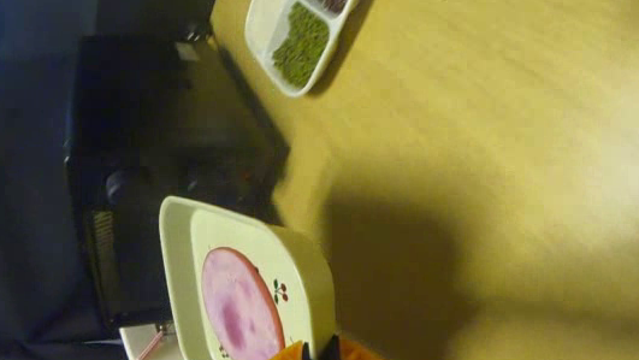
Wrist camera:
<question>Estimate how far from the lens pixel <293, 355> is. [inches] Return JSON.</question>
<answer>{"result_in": 4.8}</answer>
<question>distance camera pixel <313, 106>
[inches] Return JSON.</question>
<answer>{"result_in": 12.0}</answer>
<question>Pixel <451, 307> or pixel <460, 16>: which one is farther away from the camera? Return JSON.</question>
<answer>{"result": "pixel <451, 307>"}</answer>
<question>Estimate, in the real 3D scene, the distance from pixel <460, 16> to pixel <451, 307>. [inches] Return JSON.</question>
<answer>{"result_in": 7.4}</answer>
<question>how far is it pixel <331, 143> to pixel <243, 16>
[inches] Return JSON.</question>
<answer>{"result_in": 8.3}</answer>
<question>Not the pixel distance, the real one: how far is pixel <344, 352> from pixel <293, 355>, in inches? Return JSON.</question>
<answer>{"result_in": 0.7}</answer>
